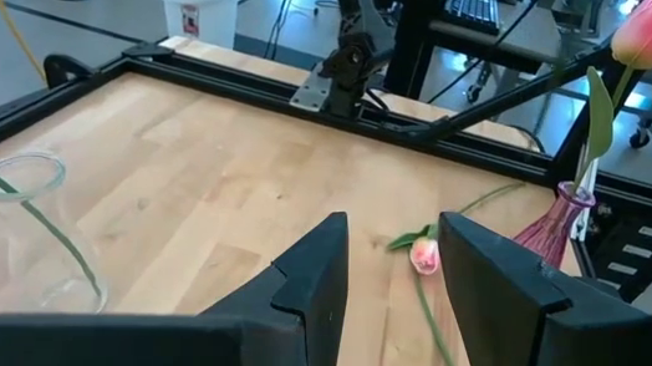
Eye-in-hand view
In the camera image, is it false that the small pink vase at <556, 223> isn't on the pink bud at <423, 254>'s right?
Yes
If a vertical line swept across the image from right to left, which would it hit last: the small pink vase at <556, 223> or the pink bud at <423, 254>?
The pink bud
